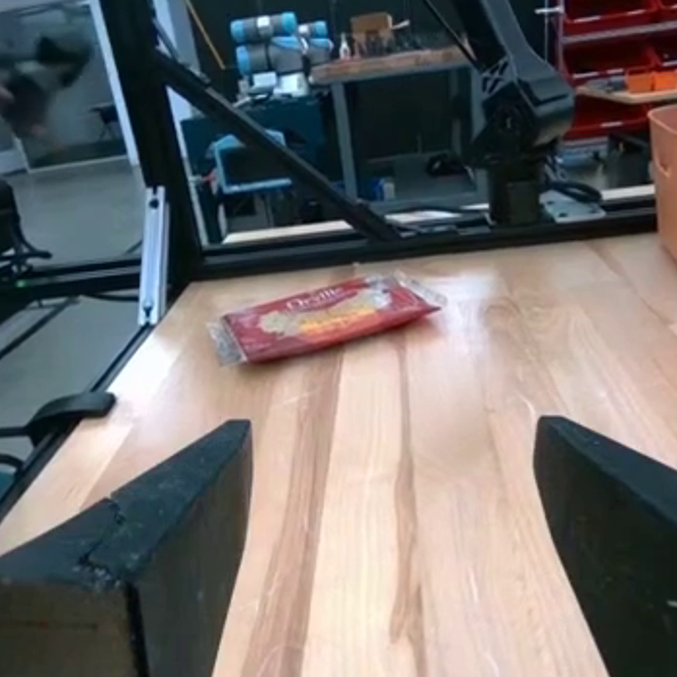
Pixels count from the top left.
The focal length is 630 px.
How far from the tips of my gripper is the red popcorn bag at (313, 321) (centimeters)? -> 38.9
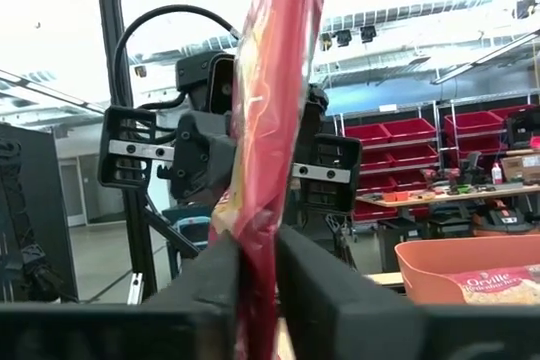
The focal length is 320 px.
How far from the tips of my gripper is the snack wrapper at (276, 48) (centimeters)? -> 5.9
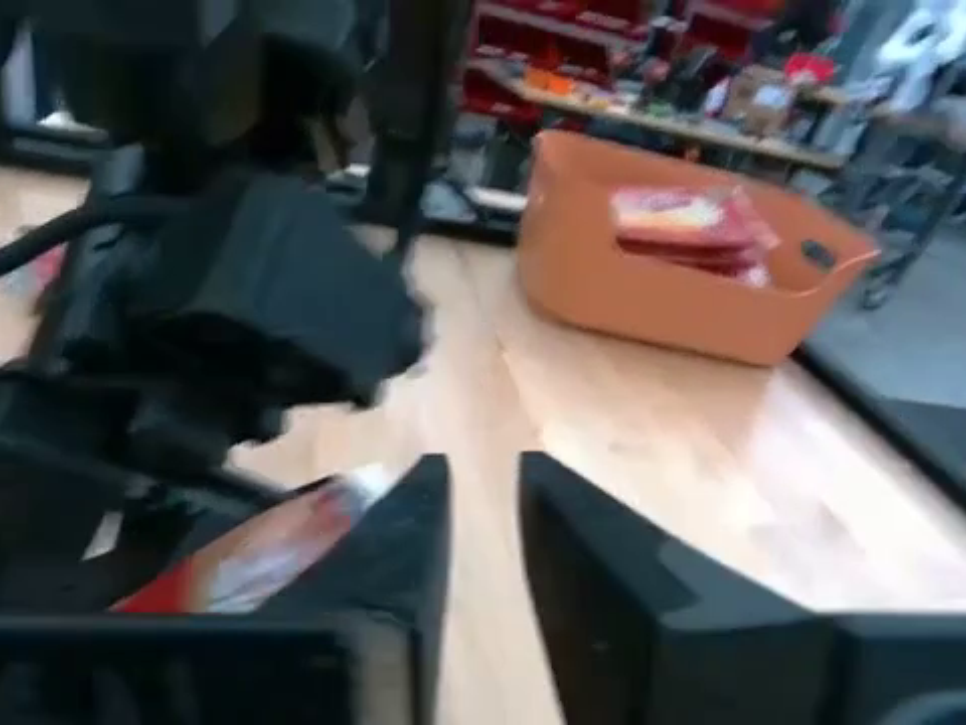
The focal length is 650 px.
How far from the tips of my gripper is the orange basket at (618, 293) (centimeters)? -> 42.6
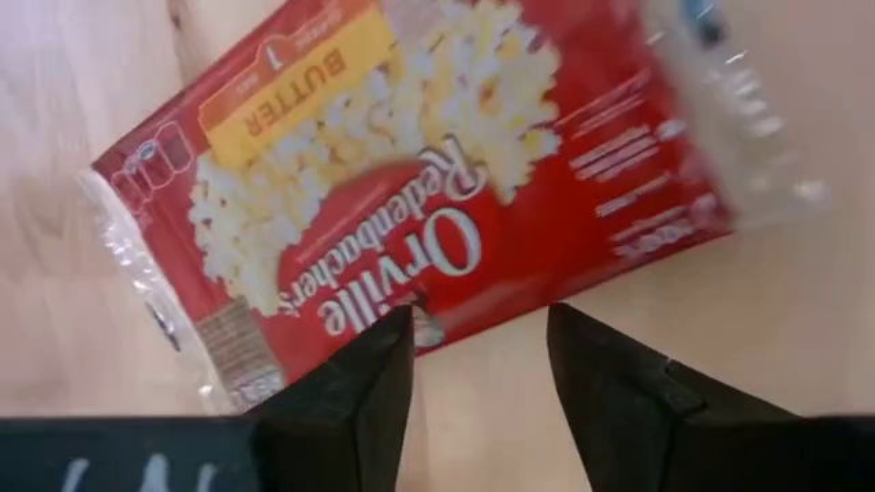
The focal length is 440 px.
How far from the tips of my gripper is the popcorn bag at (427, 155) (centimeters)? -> 4.6
